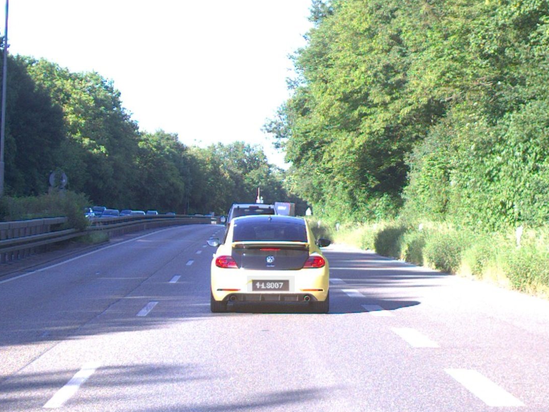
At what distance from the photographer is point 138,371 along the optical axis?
1640 cm

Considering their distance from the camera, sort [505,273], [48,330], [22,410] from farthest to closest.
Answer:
[505,273] → [48,330] → [22,410]

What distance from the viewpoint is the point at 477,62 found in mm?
52747

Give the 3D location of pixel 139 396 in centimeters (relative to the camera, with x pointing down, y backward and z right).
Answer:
(155, -1421, -111)

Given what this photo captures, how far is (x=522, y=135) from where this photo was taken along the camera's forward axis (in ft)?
177

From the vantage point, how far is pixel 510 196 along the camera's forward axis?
54741mm

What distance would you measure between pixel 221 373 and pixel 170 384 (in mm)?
1175

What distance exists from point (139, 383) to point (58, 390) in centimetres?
82

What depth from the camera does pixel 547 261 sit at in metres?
32.8

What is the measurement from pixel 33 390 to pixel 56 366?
2351mm

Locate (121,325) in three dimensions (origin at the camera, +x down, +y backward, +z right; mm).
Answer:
(1569, -22978, -2024)

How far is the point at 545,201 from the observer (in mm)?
52997

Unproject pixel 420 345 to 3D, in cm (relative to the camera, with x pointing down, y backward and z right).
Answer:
(157, -1963, 166)

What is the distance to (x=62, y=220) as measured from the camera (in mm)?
53509

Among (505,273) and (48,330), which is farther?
(505,273)

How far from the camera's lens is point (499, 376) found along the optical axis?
16.3 m

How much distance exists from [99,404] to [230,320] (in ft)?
34.8

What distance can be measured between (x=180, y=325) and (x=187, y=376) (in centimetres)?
710

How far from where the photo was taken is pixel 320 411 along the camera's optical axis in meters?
13.2

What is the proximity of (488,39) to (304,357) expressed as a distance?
3434 centimetres

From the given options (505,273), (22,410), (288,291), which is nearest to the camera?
(22,410)
